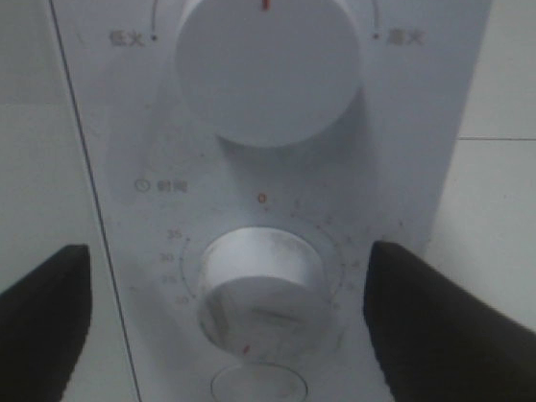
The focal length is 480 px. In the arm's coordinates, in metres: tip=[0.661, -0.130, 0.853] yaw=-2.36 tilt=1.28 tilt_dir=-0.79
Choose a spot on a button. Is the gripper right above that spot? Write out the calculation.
Button: at (259, 388)
Spot straight below the gripper: (228, 303)
Gap right in the image: about 0.013 m
Gap up in the image: about 0.013 m (measured parallel to the ground, though from here the point appears below the landing spot)
Image right, in the arm's axes = (cos(yaw), sin(yaw)) = (cos(-2.36), sin(-2.36)) = (-0.710, -0.704)
Image up, in the arm's axes = (-sin(yaw), cos(yaw)) = (0.704, -0.710)
Move = gap right * image right + gap up * image up = 0.013 * (-0.710, -0.704) + 0.013 * (0.704, -0.710) = (0.000, -0.018) m
New position = tip + move = (0.661, -0.130) + (0.000, -0.018) = (0.661, -0.148) m
Length of the move = sqrt(0.000^2 + (-0.018)^2) = 0.018 m
Lined up (within 0.02 m)? 0.018 < 0.02, so yes
